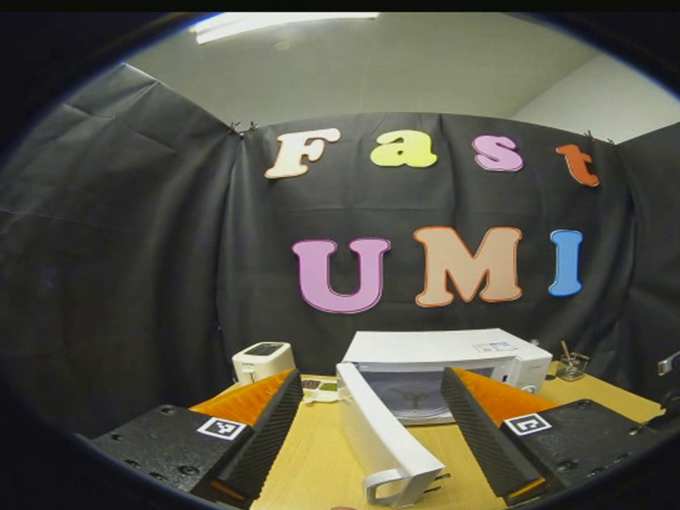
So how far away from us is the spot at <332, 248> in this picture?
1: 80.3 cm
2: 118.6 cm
1: 80.3 cm
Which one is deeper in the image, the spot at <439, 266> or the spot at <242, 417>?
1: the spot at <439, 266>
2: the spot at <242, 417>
1: the spot at <439, 266>
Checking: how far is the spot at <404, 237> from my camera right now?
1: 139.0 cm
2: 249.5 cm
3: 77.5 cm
3: 77.5 cm
